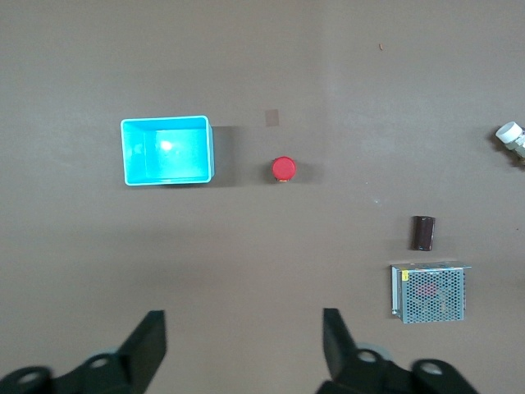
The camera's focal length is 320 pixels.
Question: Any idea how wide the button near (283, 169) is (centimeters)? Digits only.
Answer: 4.1

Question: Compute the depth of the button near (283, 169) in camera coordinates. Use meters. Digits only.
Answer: 0.517

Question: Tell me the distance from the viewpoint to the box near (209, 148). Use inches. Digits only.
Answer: 20.3

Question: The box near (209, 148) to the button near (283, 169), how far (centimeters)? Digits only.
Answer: 12.5

